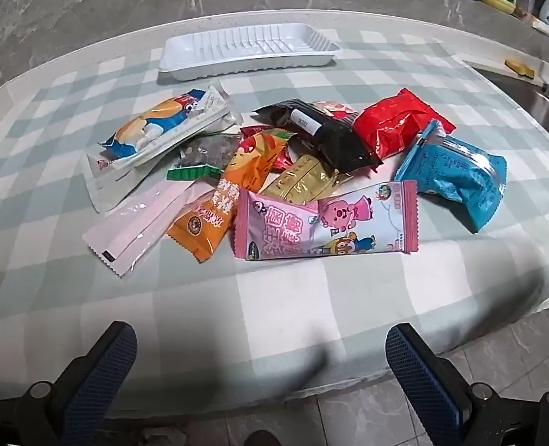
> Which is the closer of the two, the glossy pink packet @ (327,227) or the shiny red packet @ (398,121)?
the glossy pink packet
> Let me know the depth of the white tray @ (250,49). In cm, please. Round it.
approx. 55 cm
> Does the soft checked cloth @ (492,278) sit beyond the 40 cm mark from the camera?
no
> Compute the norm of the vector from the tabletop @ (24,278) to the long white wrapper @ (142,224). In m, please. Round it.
approx. 0.14 m
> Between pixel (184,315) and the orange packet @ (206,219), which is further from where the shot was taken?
the orange packet @ (206,219)
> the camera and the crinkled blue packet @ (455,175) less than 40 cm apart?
yes
